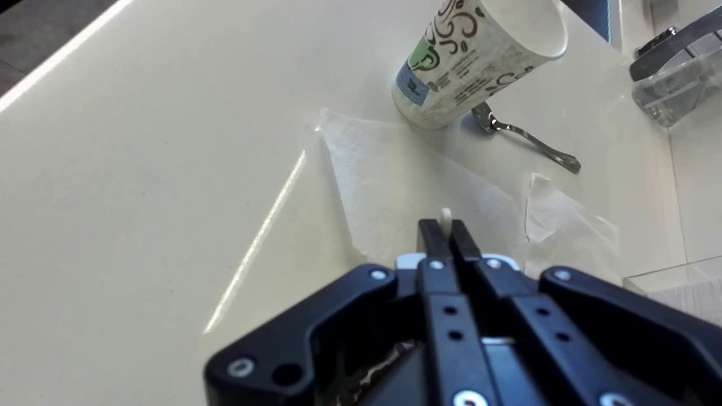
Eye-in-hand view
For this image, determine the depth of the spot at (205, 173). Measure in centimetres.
24.3
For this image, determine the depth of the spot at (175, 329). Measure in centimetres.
20.6
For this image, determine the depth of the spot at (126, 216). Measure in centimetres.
21.4
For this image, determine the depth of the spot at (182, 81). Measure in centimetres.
25.8
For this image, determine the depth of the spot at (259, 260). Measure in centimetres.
23.9
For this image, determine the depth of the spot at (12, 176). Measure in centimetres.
19.8
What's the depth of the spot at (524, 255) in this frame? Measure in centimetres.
34.7
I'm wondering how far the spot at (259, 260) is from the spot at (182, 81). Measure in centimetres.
12.3
